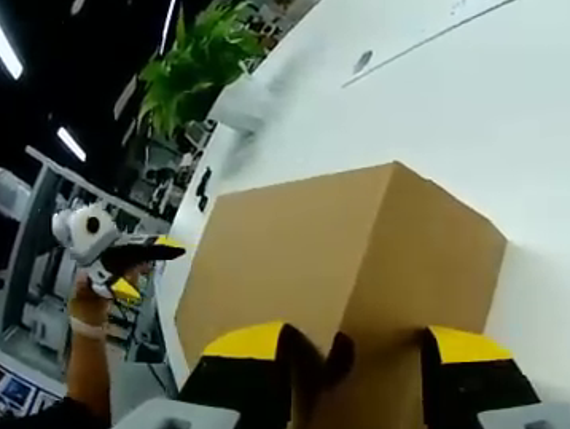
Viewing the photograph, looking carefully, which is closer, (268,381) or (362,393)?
(268,381)

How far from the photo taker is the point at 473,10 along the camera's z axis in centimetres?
24.0

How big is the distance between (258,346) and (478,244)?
0.339ft

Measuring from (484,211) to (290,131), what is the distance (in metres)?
0.434

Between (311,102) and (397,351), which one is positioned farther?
(311,102)

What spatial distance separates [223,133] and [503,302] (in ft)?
4.421

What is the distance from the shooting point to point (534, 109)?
0.157 meters

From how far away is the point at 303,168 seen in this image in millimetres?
445

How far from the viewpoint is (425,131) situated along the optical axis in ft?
0.819

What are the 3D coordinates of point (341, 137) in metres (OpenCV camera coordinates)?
(0.065, -0.089, 0.383)

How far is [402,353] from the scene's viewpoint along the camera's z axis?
11.2 centimetres

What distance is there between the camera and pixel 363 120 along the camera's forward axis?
35.2cm

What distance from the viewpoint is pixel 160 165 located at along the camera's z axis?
4967 mm

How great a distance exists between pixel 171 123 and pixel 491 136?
0.741 m

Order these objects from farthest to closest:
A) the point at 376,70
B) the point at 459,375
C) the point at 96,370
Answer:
the point at 96,370
the point at 376,70
the point at 459,375

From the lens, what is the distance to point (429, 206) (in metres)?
0.120

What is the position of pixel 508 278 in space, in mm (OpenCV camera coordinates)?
(112, 36, 143)

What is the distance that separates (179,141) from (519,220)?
5422 millimetres

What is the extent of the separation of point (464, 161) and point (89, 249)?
1.454 ft

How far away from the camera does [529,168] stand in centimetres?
15.2

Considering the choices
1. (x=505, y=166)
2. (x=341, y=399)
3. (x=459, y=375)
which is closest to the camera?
(x=459, y=375)

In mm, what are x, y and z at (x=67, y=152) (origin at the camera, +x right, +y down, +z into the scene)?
(-2823, -682, 3607)

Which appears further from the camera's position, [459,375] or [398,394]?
[398,394]
